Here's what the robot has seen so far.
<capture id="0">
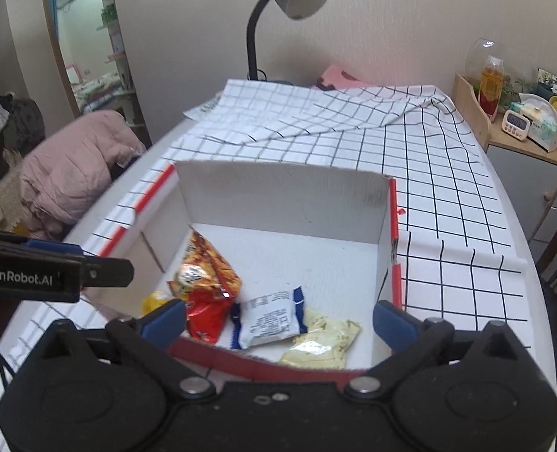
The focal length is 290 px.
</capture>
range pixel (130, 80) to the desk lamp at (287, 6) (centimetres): 276
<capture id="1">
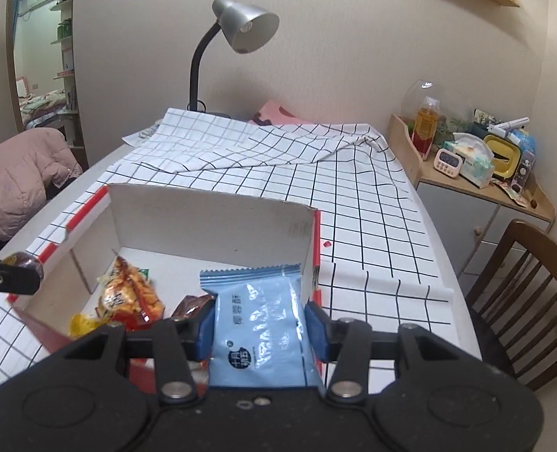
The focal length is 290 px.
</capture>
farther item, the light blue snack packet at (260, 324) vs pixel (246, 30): pixel (246, 30)
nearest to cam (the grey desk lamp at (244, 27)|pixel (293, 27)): grey desk lamp at (244, 27)
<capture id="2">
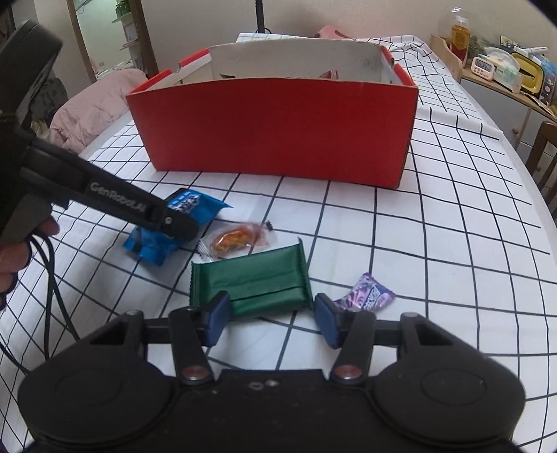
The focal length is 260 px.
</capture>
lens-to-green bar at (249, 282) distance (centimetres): 16
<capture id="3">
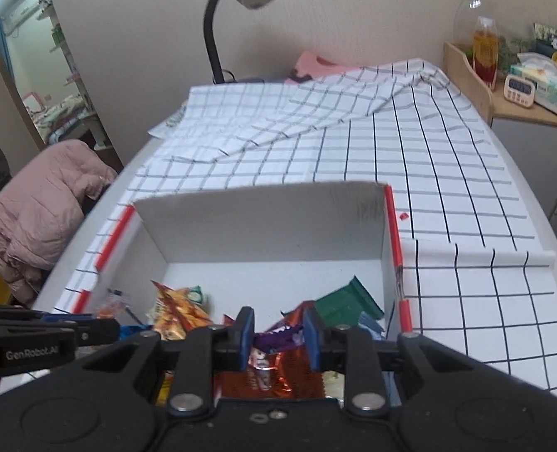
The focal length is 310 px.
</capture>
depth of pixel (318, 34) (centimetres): 76
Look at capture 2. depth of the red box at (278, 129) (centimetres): 21
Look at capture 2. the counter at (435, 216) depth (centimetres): 21
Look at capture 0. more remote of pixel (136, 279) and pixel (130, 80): pixel (130, 80)
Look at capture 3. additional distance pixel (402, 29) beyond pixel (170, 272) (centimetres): 30
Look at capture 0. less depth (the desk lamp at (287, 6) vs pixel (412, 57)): desk lamp at (287, 6)
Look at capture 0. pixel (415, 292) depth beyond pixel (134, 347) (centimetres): 24
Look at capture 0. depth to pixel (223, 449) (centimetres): 4
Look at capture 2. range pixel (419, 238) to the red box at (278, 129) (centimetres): 15
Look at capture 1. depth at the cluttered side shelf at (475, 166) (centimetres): 66
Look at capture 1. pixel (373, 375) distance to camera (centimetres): 27
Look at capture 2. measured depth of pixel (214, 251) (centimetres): 20
